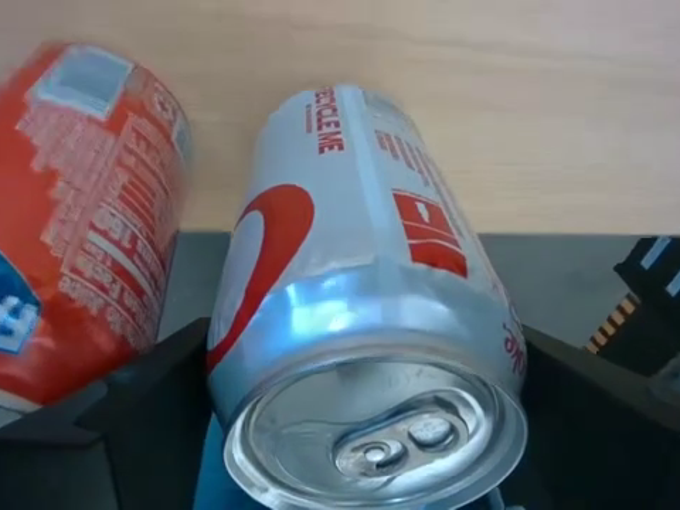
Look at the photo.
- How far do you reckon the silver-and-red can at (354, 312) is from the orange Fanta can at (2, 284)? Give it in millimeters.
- About 57 mm.
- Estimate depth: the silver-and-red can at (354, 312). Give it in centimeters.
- About 7.8 cm.
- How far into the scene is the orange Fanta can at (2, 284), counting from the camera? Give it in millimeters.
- Depth: 70 mm.
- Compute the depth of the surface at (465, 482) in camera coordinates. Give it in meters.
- Its depth is about 0.099 m.
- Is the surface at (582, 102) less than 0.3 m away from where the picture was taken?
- Yep.
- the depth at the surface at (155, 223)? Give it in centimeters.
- 11.0 cm from the camera.
